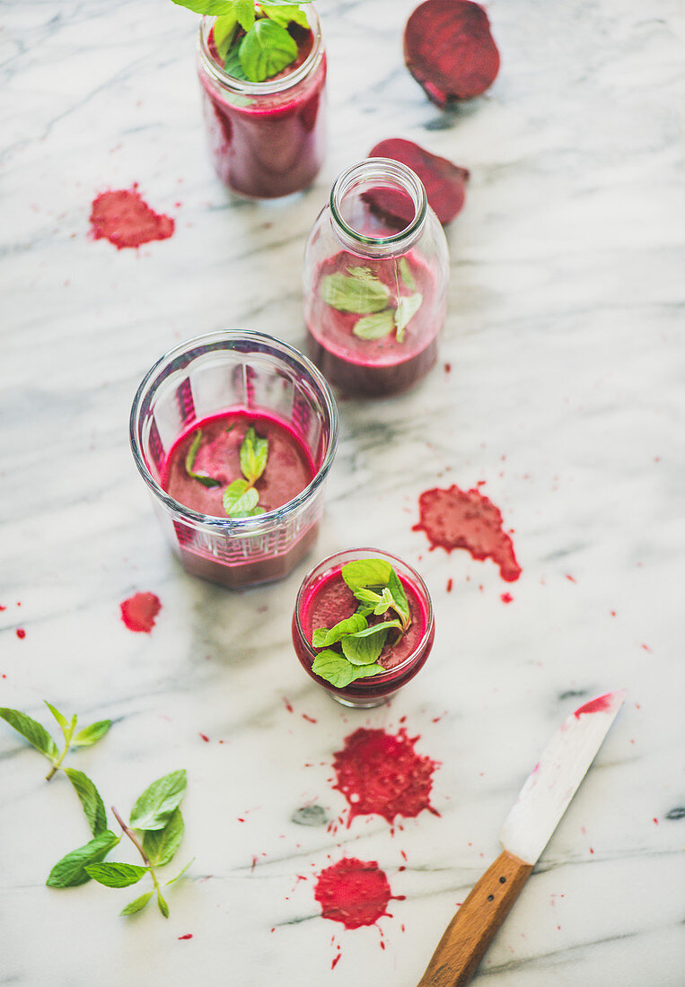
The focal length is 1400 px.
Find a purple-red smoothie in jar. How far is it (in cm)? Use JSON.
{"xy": [375, 280], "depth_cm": 64.4}
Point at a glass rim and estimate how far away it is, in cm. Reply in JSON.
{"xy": [209, 519], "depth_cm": 62.3}
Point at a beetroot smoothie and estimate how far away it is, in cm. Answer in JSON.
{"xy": [267, 117], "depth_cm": 66.8}
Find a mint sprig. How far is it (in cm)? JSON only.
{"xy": [357, 625], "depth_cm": 61.7}
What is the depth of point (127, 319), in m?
0.714
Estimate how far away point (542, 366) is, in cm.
71.8
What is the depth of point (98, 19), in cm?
74.8
